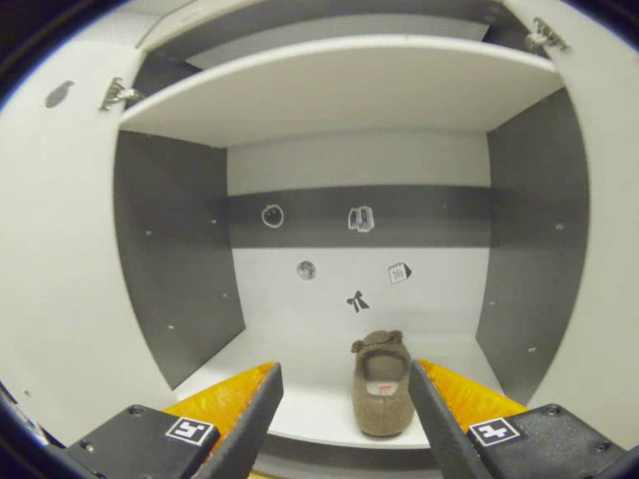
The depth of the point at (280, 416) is 27.4 centimetres.
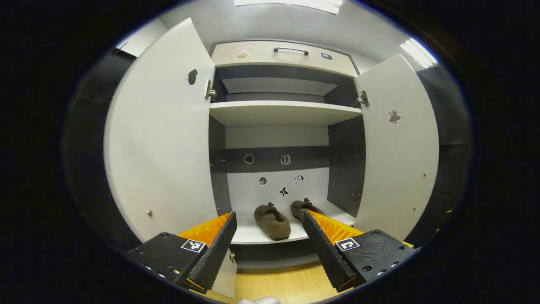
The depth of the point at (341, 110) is 33.8 centimetres.
